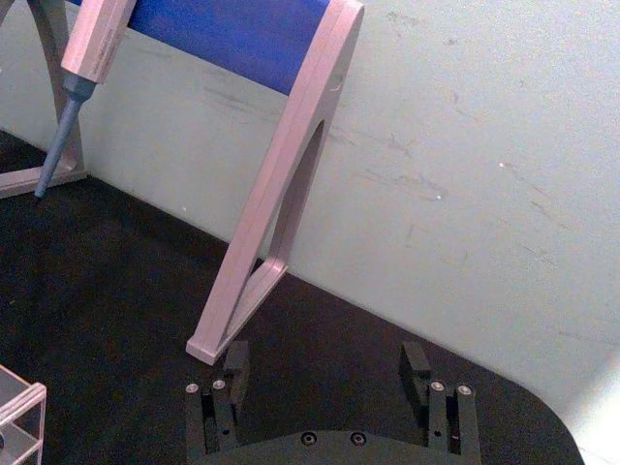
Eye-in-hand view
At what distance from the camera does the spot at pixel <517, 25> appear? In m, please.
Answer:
0.322 m.
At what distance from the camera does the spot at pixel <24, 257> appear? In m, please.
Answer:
0.323 m.
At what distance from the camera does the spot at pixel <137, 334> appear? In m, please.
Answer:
0.295 m.
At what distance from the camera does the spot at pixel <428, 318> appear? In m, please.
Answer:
0.426 m.
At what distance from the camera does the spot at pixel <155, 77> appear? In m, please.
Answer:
0.423 m.
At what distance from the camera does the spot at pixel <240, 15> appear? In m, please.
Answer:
0.260 m.
